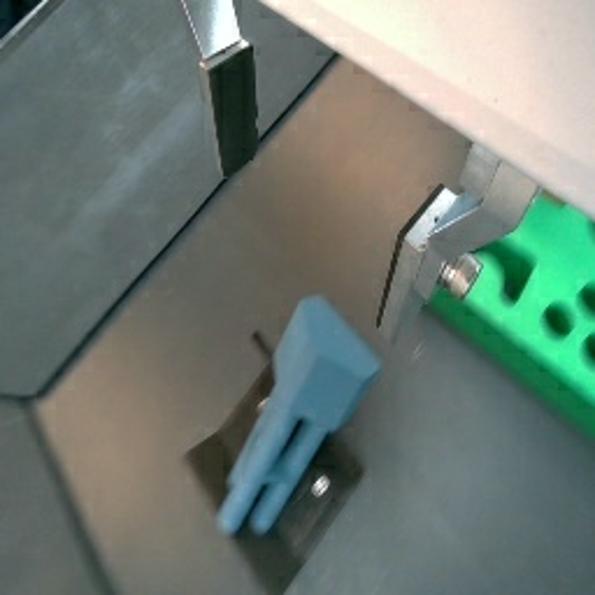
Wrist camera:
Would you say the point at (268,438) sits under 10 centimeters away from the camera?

no

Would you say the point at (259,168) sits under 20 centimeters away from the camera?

no

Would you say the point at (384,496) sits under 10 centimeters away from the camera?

no

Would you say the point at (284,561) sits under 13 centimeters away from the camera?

no

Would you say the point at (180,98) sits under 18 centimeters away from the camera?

no

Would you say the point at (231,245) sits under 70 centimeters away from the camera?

yes

